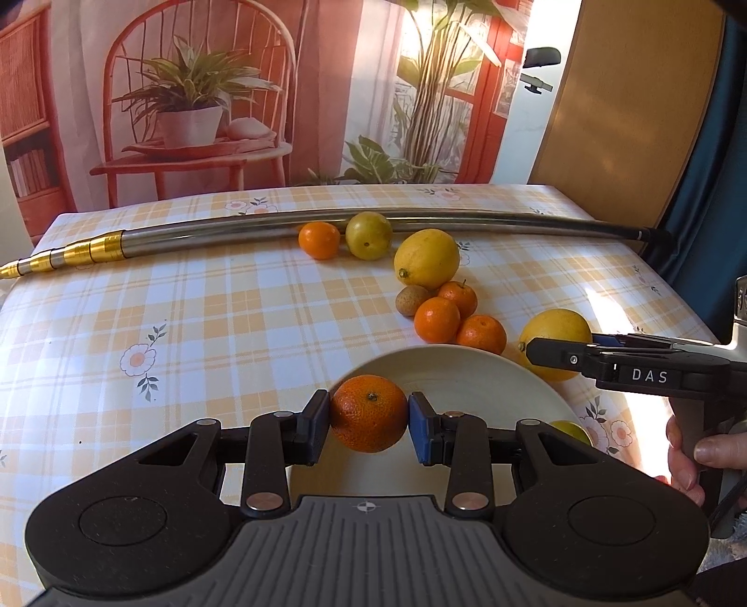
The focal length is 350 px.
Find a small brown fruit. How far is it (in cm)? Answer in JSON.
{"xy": [411, 299], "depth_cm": 28.0}
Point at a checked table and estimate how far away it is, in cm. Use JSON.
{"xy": [210, 318], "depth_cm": 26.2}
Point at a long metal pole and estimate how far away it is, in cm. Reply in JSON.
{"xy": [233, 230], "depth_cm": 32.1}
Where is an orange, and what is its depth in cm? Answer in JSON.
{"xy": [368, 412], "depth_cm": 13.3}
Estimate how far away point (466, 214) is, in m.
0.392
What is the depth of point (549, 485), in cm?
6.0
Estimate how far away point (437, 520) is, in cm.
5.5
